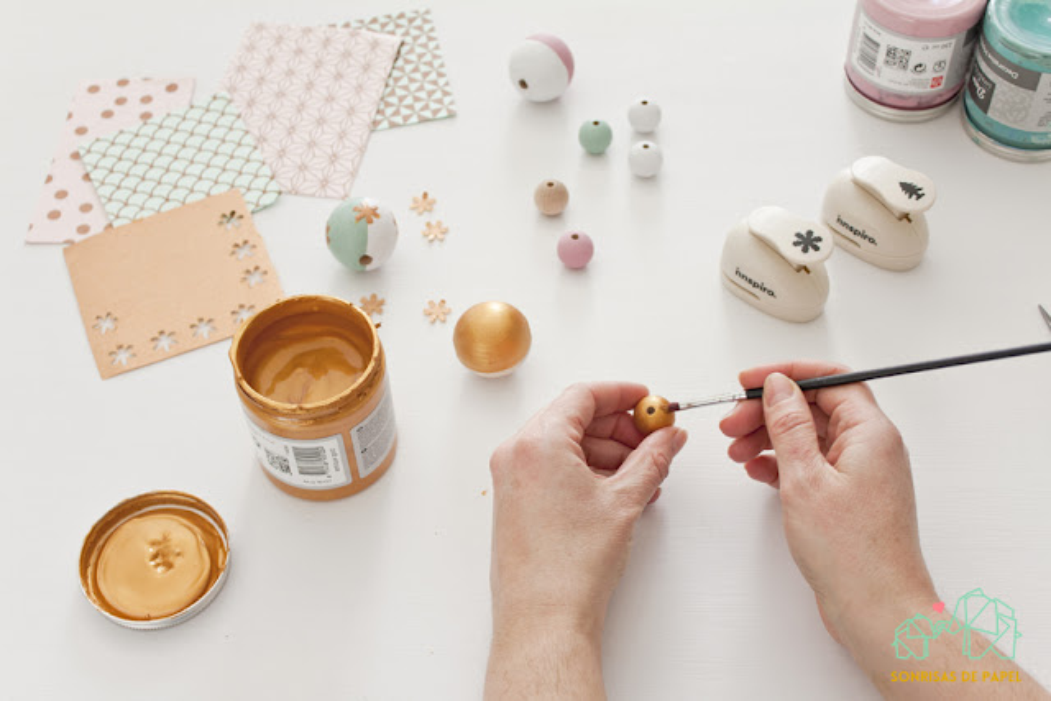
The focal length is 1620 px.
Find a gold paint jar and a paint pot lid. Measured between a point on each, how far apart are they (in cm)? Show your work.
Gold paint jar: pixel (316, 396), depth ≈ 74.2 cm
Paint pot lid: pixel (155, 560), depth ≈ 74.2 cm
Offset in the image plane ≈ 10.6 cm
Depth offset = 74.2 − 74.2 = 0.0 cm
Total distance = √(offset in the image plane² + depth offset²) = √(10.6² + 0.0²) = 10.6 cm
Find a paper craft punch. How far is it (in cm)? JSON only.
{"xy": [779, 263], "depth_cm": 80.9}
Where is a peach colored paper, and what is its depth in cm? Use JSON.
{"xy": [171, 283], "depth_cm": 84.9}
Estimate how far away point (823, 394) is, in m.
0.744
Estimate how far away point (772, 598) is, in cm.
72.9
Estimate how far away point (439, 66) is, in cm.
95.1
